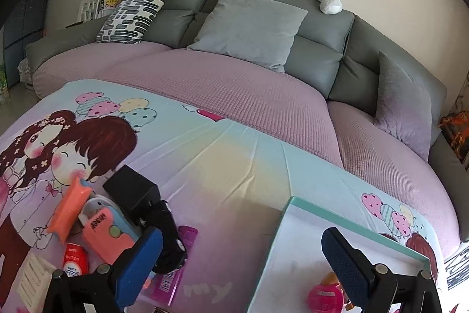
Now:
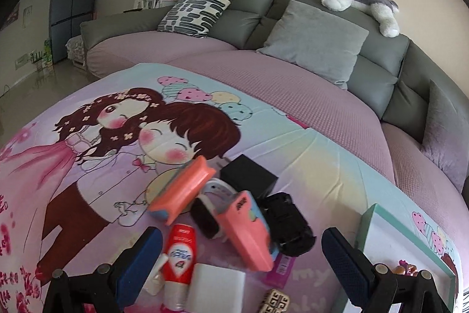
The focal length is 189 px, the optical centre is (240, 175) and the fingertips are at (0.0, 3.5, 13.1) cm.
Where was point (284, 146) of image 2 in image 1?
[184, 144]
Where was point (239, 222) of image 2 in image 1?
[97, 241]
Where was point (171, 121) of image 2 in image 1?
[77, 141]
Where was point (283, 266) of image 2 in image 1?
[166, 283]
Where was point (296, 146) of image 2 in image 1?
[199, 141]
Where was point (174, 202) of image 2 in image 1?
[59, 224]
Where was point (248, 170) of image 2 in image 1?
[126, 182]
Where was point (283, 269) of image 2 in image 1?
[166, 285]
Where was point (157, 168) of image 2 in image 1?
[62, 191]
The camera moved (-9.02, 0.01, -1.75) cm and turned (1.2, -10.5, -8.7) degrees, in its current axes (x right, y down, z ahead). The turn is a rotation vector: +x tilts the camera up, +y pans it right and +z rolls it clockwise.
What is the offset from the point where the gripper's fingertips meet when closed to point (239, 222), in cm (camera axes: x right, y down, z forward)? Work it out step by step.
Match in image 1: (97, 241)
Lens distortion: too large to triangulate
Depth ~ 13.7 cm
Right of the camera = (x - centre x) * depth / focal length = (239 - 240) * 13.7 / 189 = -0.1 cm
Down from the camera = (y - centre y) * depth / focal length = (222 - 175) * 13.7 / 189 = 3.4 cm
Offset = (right, down, depth) - fingertips = (-0.1, 3.4, 13.7) - (0.0, 3.5, 13.1) = (-0.1, -0.1, 0.6) cm
Between the fingers? maybe
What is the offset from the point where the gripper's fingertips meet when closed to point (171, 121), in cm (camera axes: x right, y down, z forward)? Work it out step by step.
Match in image 1: (77, 141)
Lens distortion: too large to triangulate
Depth ~ 25.8 cm
Right of the camera ~ -10.2 cm
Down from the camera ~ -7.9 cm
Offset = (right, down, depth) - fingertips = (-10.2, -7.9, 25.8) - (0.0, 3.5, 13.1) = (-10.2, -11.4, 12.7) cm
Between the fingers? no
